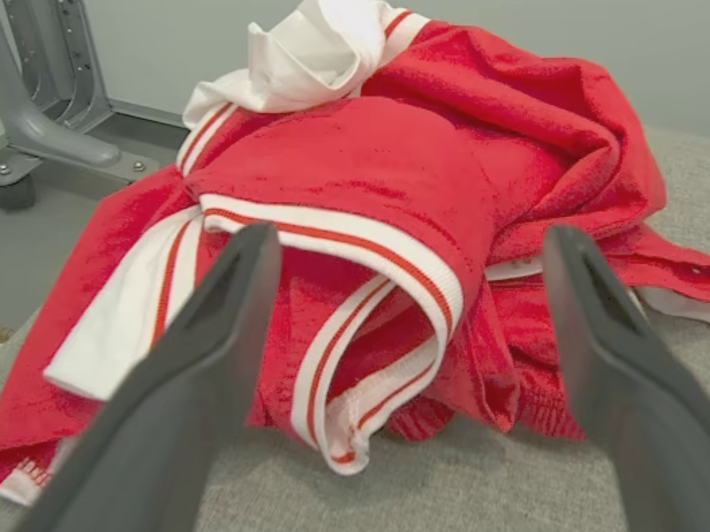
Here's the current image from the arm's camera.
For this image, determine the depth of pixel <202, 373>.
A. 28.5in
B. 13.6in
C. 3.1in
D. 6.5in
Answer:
C
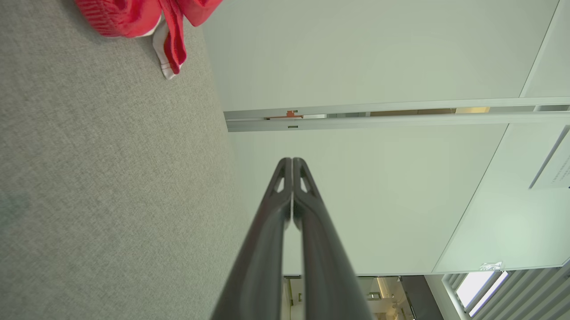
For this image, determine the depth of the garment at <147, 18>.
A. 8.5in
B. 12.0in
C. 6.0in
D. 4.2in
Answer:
C
